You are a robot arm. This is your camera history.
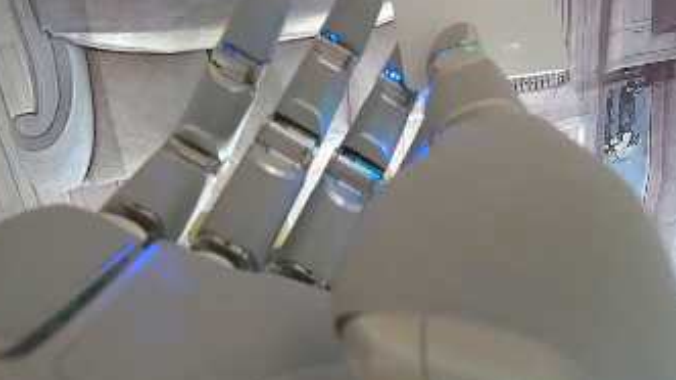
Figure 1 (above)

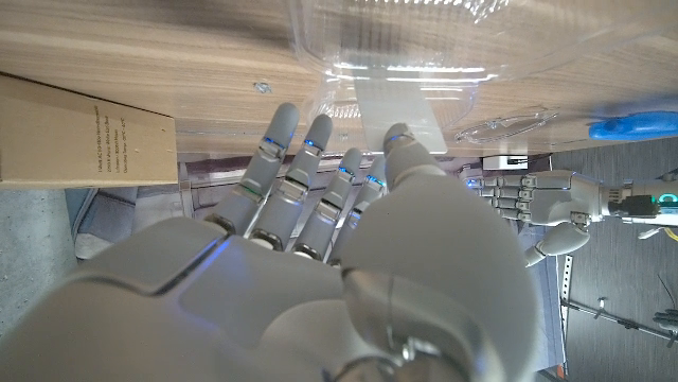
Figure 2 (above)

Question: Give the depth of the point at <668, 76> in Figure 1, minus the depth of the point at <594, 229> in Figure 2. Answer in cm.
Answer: -65.9 centimetres.

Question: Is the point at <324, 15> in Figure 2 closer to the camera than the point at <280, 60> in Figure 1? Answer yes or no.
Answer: Yes.

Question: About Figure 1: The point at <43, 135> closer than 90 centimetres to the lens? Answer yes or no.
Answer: Yes.

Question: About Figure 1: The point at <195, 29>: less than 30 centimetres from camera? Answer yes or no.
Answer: No.

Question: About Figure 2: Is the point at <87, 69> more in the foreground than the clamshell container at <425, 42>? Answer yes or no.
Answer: No.

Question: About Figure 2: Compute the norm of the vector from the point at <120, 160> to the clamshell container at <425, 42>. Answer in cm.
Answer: 32.9 centimetres.

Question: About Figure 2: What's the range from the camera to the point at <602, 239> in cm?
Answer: 151.1 centimetres.

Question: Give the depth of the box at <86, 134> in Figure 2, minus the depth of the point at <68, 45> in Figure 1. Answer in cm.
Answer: -32.1 centimetres.

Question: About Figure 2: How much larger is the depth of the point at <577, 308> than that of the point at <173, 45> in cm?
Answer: 148.0 centimetres.

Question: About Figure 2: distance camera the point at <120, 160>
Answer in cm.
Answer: 26.6 centimetres.

